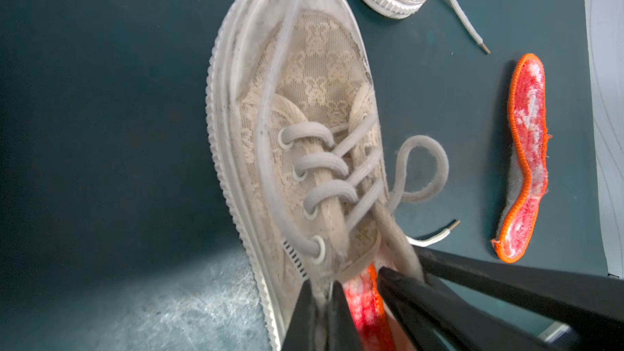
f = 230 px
The straight-line distance between the gripper tips and the shoe @ (307, 109) is 80 millimetres.
